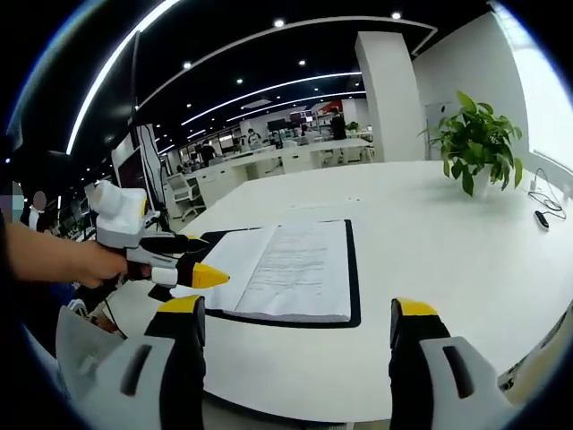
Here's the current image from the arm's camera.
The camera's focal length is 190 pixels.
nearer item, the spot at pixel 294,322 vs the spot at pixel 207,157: The spot at pixel 294,322.
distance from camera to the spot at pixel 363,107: 5.42 metres.
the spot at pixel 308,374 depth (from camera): 0.17 metres.
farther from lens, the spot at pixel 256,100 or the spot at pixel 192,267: The spot at pixel 256,100.
